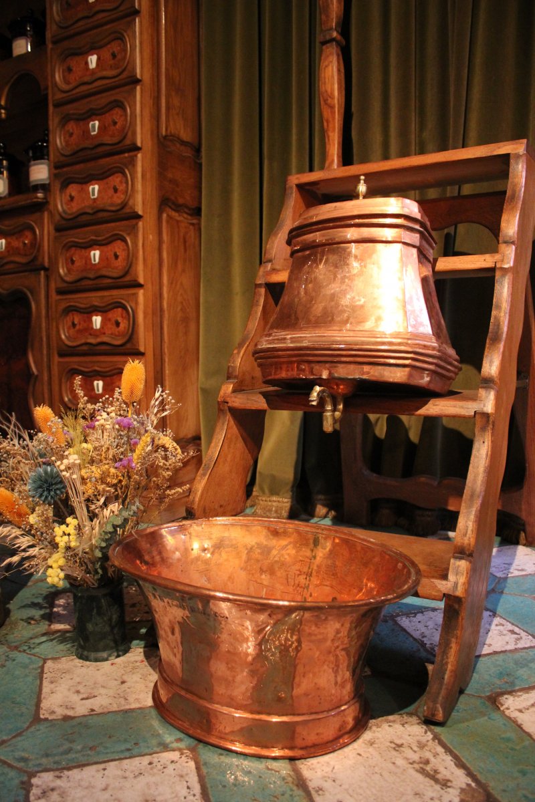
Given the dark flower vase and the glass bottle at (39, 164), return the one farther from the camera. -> The glass bottle.
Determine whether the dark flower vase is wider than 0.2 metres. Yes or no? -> No.
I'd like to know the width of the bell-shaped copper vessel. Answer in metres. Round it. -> 0.3 metres.
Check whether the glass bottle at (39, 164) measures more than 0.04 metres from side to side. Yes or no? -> Yes.
